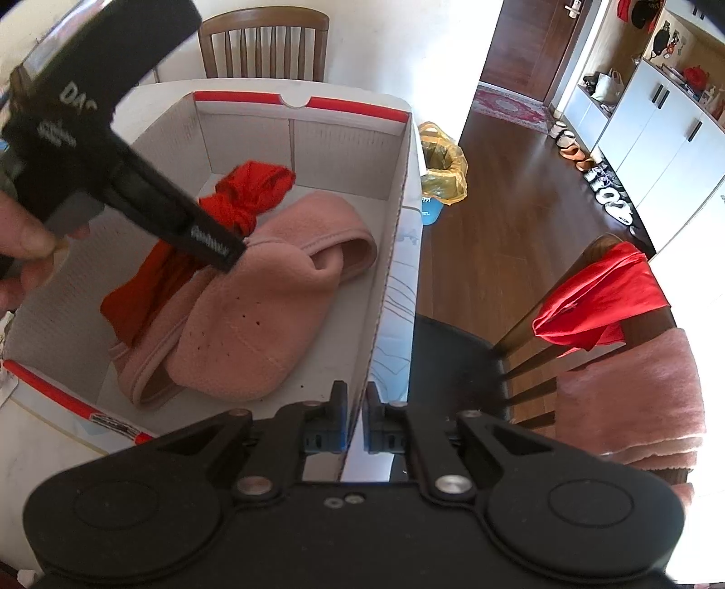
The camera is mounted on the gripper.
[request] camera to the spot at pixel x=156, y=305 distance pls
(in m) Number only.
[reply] 0.192
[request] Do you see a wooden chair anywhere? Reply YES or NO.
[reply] YES
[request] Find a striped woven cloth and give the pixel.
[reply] not visible
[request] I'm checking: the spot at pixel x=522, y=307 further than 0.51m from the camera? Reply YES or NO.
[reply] YES
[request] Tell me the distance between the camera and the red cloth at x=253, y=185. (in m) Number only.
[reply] 0.235
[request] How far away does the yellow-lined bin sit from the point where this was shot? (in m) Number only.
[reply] 1.197
